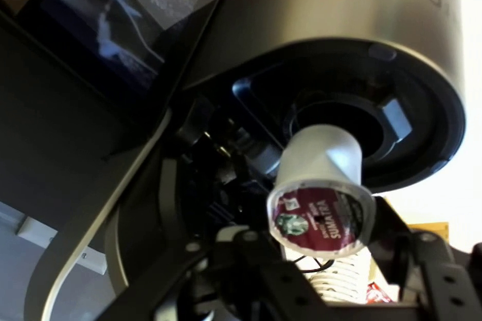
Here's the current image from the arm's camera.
How wide is the white coffee pod from the gripper's point of view in cm? Just the number.
Answer:
4.3
how far away is the coffee machine from the camera in this shot
Use cm. Just the number.
Answer:
15.5
wondering how long the white coffee pod is
Use cm. Just the number.
Answer:
6.0
Distance of the white coffee pod from the lens in cm? Just the number.
Answer:
16.2
